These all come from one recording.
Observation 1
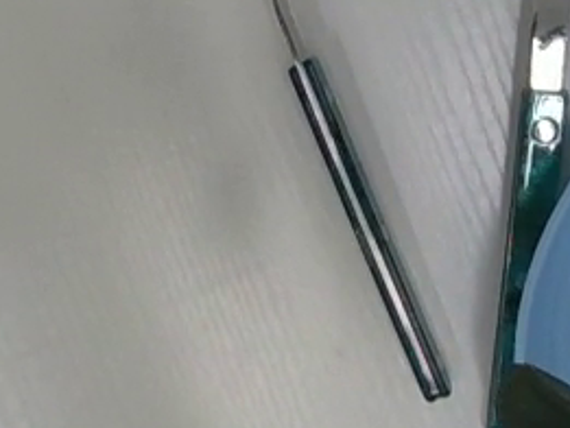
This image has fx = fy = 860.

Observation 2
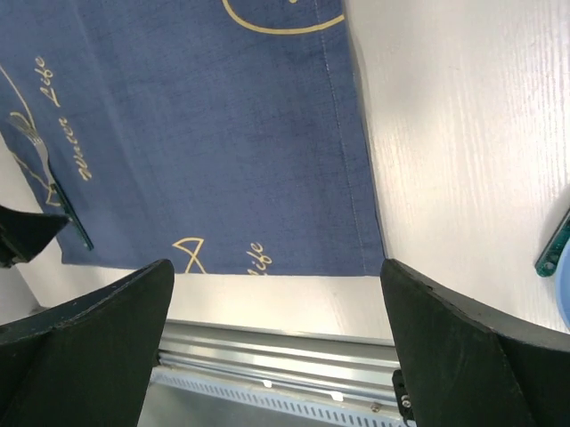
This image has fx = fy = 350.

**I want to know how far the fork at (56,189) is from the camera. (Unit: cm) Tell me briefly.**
The depth is 51.4 cm.

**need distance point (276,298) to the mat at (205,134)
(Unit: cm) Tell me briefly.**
About 20.7 cm, straight-line.

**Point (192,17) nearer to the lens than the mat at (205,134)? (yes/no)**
yes

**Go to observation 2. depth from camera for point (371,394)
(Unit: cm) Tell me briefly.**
It's roughly 42.0 cm from the lens.

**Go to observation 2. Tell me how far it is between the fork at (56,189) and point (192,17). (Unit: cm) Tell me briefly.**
Somewhere around 35.6 cm.

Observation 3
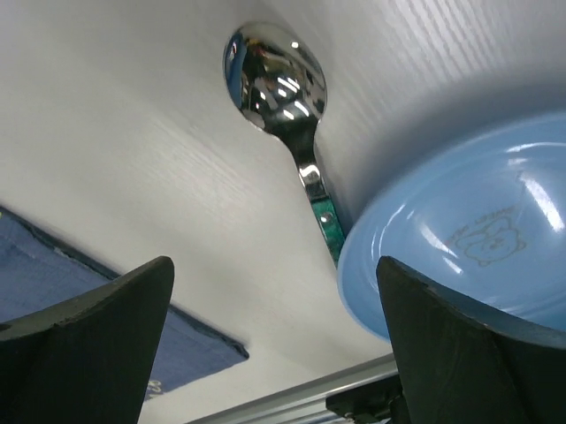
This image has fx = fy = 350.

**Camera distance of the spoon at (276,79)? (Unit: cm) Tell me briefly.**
I'd say 13.7 cm.

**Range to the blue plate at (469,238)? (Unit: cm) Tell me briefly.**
Depth: 21.4 cm.

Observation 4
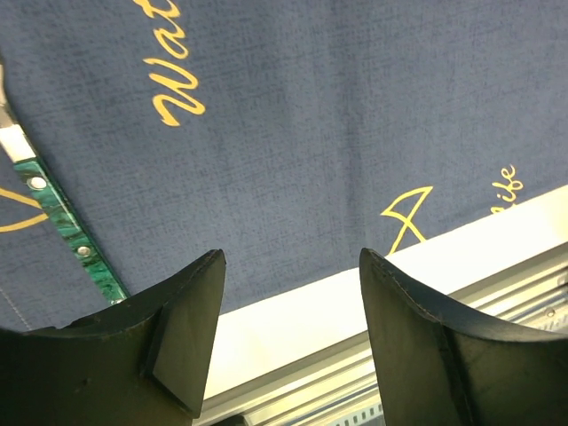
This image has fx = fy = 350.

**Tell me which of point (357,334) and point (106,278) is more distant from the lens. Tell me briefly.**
Point (357,334) is the more distant one.

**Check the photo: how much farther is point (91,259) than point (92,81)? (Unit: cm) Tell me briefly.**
Roughly 3.7 cm farther from the camera.

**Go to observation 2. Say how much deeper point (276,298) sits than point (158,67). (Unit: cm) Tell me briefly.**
7.4 cm farther.

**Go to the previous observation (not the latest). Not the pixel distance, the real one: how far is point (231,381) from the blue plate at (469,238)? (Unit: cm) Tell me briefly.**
I get 29.1 cm.

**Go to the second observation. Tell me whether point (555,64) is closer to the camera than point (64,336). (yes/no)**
no

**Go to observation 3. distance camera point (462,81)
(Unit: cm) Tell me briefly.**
Roughly 15.6 cm from the viewpoint.

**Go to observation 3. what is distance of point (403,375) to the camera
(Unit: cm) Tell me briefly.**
Maybe 11.7 cm.

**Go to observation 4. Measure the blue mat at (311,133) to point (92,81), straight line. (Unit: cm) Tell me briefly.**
My estimate is 12.1 cm.

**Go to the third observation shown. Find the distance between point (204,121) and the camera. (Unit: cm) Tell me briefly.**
I'd say 17.5 cm.

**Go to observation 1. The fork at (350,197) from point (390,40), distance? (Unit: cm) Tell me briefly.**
Just about 4.9 cm.

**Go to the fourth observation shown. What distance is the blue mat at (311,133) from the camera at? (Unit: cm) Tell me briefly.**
The blue mat at (311,133) sits about 21.6 cm away.

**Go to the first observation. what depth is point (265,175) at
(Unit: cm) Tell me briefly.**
Roughly 27.2 cm.

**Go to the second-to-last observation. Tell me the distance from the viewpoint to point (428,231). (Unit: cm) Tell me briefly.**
Depth: 21.1 cm.

